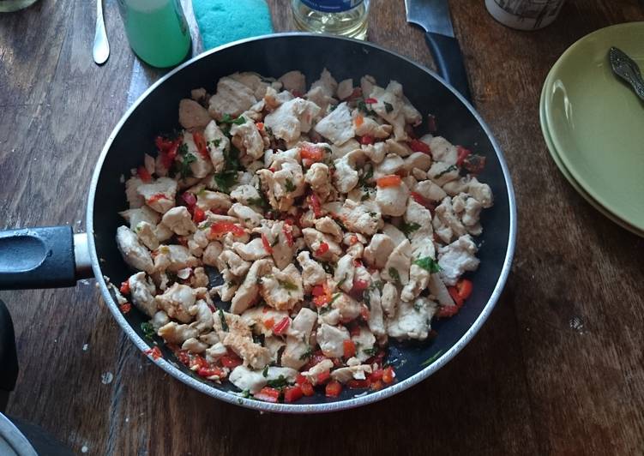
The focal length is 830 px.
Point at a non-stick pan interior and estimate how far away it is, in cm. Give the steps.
Location: (311, 65)
Edges: (129, 117), (510, 213)
Apparent span = √((510 - 129)² + (213 - 117)²) = 393 px
Real span ≈ 28.6 cm
Depth = focal length · real span / apparent span = 830 · 28.6 / 393 = 60.4 cm
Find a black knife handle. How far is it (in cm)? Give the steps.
Location: (449, 62)
Edges: (430, 32), (470, 100)
Apparent span = √((470 - 430)² + (100 - 32)²) = 79 px
Real span ≈ 6.2 cm
Depth = focal length · real span / apparent span = 830 · 6.2 / 79 = 65.1 cm
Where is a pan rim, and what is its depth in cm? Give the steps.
Location: (322, 405)
Edges: (89, 237), (508, 275)
Apparent span = √((508 - 89)² + (275 - 237)²) = 421 px
Real span ≈ 25.6 cm
Depth = focal length · real span / apparent span = 830 · 25.6 / 421 = 50.5 cm
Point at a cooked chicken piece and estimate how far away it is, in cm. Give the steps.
Location: (291, 119)
Edges: (271, 129), (317, 105)
Apparent span = √((317 - 271)² + (129 - 105)²) = 52 px
Real span ≈ 3.8 cm
Depth = focal length · real span / apparent span = 830 · 3.8 / 52 = 60.7 cm
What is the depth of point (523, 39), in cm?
69.3
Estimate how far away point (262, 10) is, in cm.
68.9
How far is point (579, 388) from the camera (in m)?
0.569
